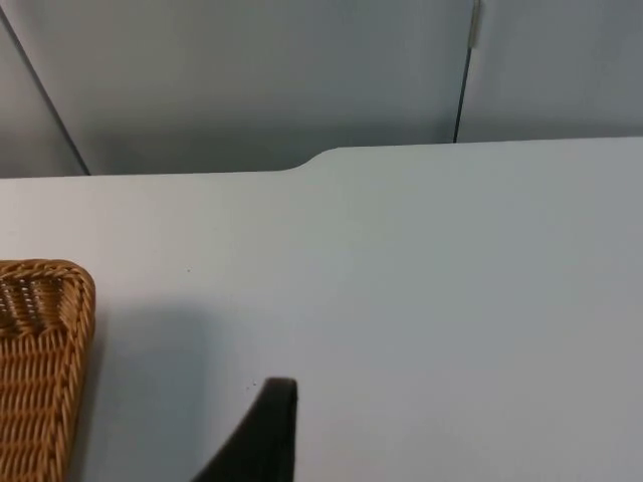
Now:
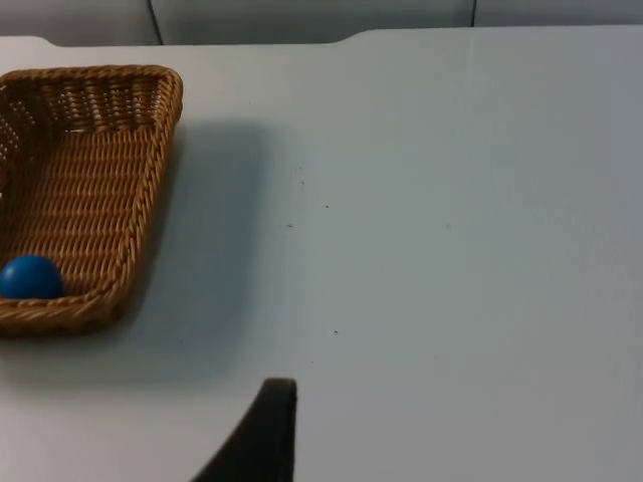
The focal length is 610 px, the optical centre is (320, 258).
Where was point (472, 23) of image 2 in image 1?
[456, 134]
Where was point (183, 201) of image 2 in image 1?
[103, 447]
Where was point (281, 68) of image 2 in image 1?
[226, 213]
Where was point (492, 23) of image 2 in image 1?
[478, 131]
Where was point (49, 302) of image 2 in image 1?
out of view
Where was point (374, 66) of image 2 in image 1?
[339, 210]
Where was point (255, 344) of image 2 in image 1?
out of view
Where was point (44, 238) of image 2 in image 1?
out of view
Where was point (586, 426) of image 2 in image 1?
out of view
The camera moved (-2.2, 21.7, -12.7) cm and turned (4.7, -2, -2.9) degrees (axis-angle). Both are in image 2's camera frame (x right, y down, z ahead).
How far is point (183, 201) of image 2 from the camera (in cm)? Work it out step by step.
Same point in image 1: (103, 447)
Lens distortion: small
Corrected for the turn = (103, 447) rotated by (-4.7, 2, 2.9) degrees = (110, 490)
Shift in y = 490 - 201 = 289 px
Pixels from centre = 490 - 258 = 232 px
Depth = (focal length * move down - pixels from centre * move ahead) / shift = (610 * 21.7 - 232 * (-12.7)) / 289 = (13237 - (-2946.4)) / 289 = 16183.4 / 289 = 56.0 cm
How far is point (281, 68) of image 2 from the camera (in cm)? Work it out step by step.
Same point in image 1: (226, 213)
Lens distortion: small
Corrected for the turn = (226, 213) rotated by (-4.7, 2, 2.9) degrees = (249, 259)
Shift in y = 259 - 68 = 191 px
Pixels from centre = 259 - 258 = 1 px
Depth = (focal length * move down - pixels from centre * move ahead) / shift = (610 * 21.7 - 1 * (-12.7)) / 191 = (13237 - (-12.7)) / 191 = 13249.7 / 191 = 69.4 cm
